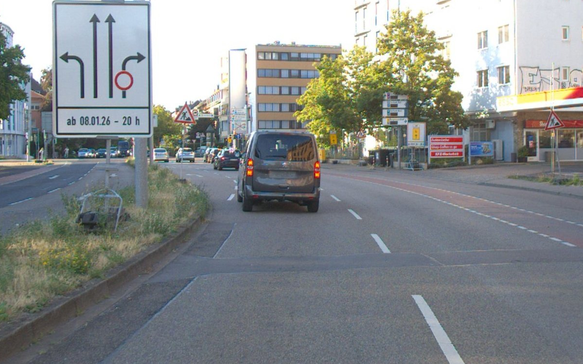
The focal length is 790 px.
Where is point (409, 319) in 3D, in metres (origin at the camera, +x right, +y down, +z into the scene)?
(1.07, 1.18, 7.08)

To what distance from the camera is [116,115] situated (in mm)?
12348

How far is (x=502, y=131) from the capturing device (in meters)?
55.2

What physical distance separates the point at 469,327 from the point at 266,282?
2.88 metres

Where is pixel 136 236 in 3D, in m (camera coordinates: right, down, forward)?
(-2.24, 0.75, 11.60)

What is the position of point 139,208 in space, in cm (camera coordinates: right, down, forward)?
(-293, 48, 1547)

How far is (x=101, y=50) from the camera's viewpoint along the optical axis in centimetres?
1229

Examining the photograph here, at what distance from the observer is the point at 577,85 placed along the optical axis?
44.1 metres

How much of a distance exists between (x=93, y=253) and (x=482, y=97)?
171 ft

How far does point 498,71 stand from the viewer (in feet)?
182

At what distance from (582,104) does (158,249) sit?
160 feet

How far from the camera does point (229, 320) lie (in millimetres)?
7006

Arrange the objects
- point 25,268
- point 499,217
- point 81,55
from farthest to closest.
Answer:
point 499,217, point 81,55, point 25,268

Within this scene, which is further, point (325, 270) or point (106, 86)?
point (106, 86)

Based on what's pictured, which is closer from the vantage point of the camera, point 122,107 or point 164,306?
point 164,306

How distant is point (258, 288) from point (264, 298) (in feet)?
1.75

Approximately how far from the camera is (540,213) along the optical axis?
18.3 meters

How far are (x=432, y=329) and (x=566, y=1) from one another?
52511mm

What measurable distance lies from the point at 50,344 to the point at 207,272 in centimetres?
362

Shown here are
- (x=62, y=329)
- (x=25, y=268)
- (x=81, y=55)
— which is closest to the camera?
(x=62, y=329)

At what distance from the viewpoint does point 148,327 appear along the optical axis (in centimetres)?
679

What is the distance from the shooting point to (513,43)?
53.5m

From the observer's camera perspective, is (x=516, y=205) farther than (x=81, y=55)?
Yes
